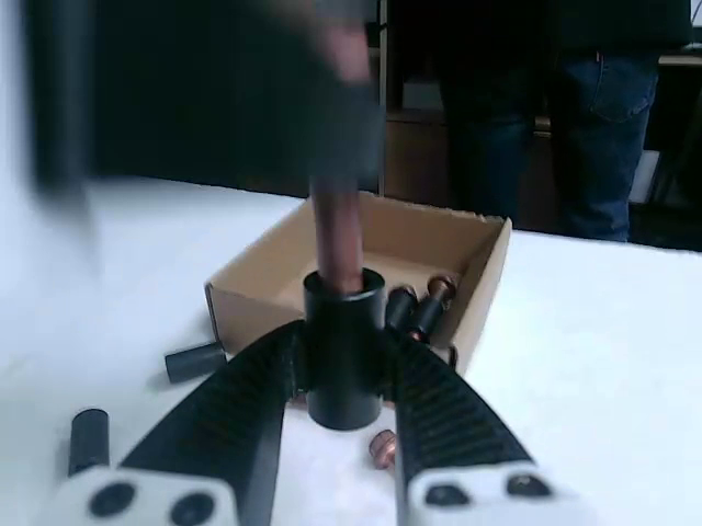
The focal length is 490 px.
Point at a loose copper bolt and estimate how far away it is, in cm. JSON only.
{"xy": [384, 446], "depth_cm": 24.0}
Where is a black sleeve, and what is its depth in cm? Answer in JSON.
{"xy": [346, 350], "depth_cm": 12.3}
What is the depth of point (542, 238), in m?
0.44
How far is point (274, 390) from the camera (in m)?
0.11
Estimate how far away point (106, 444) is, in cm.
24.9
